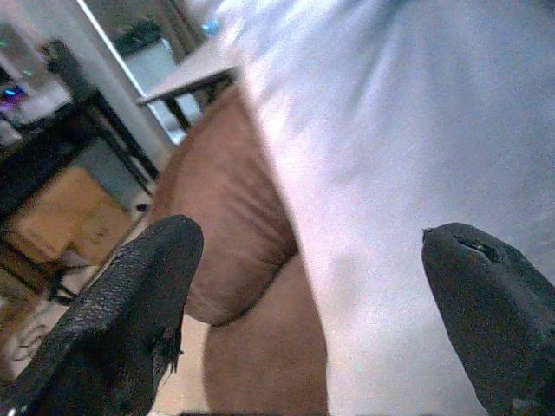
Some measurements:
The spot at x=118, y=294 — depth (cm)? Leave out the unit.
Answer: 6.4
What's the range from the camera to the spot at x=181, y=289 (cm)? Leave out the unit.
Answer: 8.5
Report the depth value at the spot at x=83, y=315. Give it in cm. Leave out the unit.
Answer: 6.0
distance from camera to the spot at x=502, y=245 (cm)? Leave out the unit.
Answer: 8.0
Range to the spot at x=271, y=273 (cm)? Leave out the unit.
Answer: 73.6
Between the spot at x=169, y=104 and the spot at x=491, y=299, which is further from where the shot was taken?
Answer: spot at x=169, y=104
